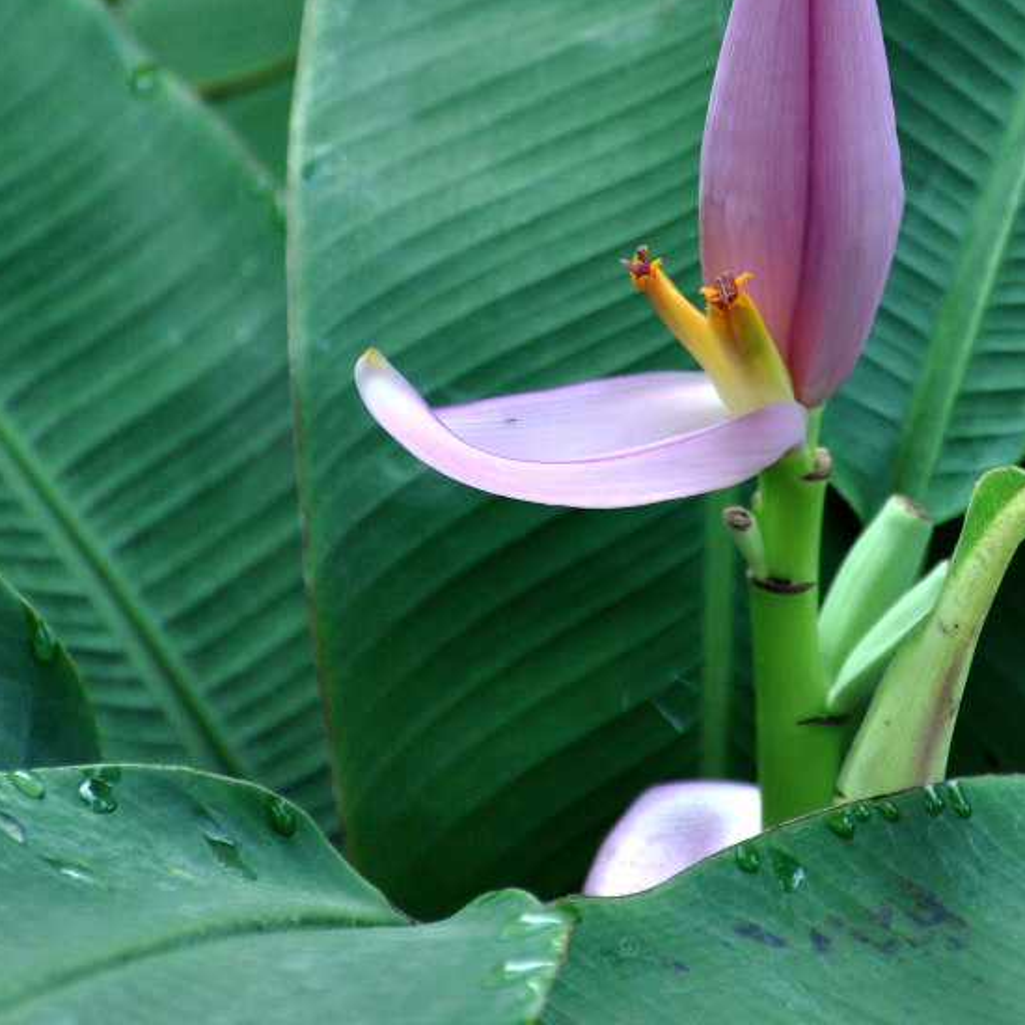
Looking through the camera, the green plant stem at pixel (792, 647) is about 53.7 cm away.
